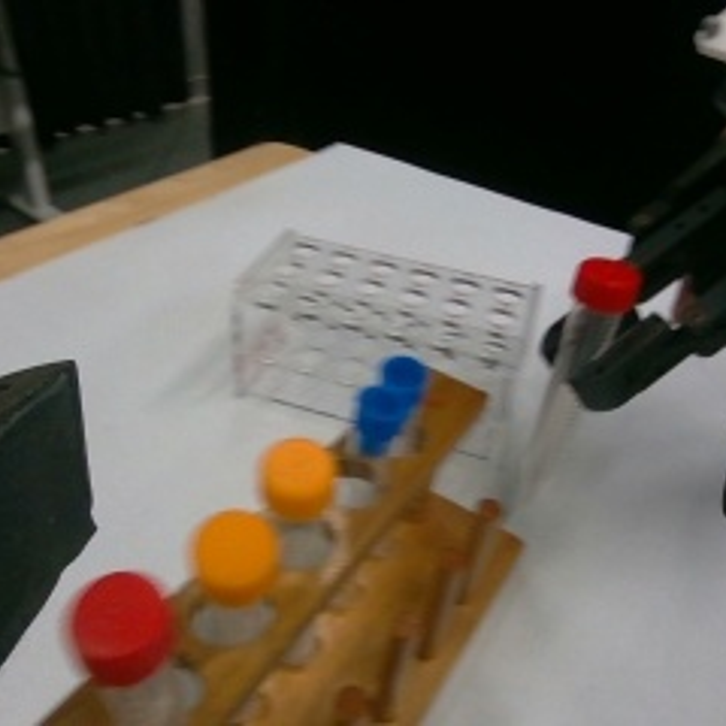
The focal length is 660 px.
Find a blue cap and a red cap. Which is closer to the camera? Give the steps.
Blue cap: pixel (382, 412), depth ≈ 21.0 cm
Red cap: pixel (125, 627), depth ≈ 13.0 cm
Compare the depths: 13.0 < 21.0
Closer to the camera: red cap
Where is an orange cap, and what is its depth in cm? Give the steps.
Position in the image: (234, 542)
Edge pixels: (228, 514), (246, 603)
Size in pixels = √((246 − 228)² + (603 − 514)²) = 91 px
Real size ≈ 2.1 cm
Distance from the camera = focal length × real size ÷ size in pixels = 660 × 2.1 ÷ 91 = 15.2 cm
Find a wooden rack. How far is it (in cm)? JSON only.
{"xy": [394, 591], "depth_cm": 27.3}
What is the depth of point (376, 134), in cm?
129.9
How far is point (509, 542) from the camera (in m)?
0.298
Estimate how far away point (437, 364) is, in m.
0.364
